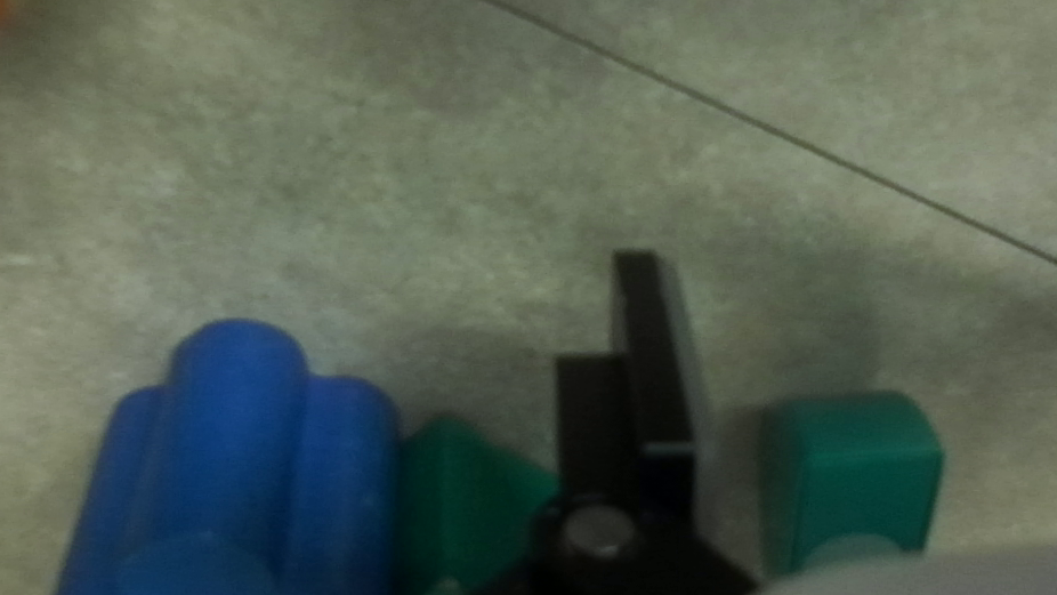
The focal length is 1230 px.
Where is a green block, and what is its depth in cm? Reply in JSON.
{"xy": [849, 448], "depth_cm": 17.4}
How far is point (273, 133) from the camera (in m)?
0.16
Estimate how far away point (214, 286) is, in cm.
17.8
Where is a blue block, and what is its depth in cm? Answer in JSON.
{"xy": [226, 568], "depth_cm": 15.8}
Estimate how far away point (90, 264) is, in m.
0.17
